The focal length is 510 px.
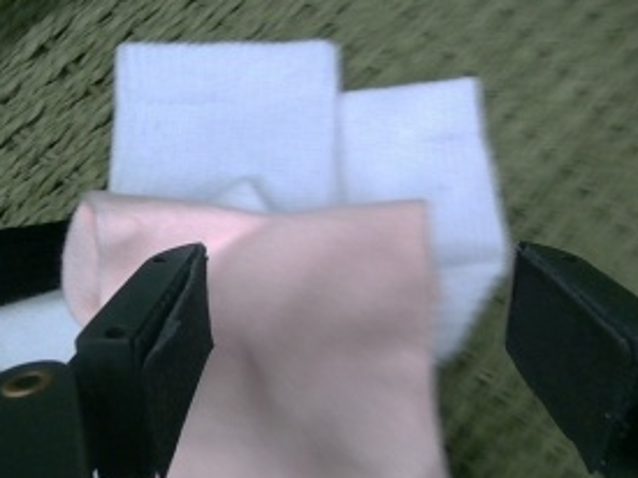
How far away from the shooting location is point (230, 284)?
0.380 feet

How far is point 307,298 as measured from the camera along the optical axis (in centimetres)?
11.6

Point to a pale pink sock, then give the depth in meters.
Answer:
(330, 360), 0.116 meters

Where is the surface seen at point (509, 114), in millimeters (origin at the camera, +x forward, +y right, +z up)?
(180, 67, 44)

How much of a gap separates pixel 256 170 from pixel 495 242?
8.0cm

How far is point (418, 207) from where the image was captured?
12.7 centimetres

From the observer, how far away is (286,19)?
0.173 meters

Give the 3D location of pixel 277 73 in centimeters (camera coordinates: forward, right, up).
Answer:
(15.7, -1.3, 5.1)

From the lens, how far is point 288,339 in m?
0.116

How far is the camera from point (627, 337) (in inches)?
2.65

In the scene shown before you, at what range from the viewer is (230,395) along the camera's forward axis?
0.386ft

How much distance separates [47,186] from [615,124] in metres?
0.197

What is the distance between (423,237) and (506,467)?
0.308ft

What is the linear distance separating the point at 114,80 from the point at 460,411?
156mm

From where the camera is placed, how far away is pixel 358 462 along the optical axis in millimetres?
116

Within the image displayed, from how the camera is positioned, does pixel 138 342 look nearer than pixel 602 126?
Yes

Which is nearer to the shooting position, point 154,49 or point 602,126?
point 154,49

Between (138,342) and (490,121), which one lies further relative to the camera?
(490,121)
